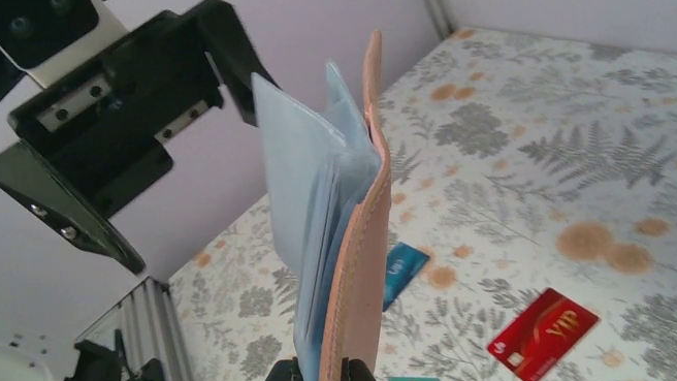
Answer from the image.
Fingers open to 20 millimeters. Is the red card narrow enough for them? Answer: no
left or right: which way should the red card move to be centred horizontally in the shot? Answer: left
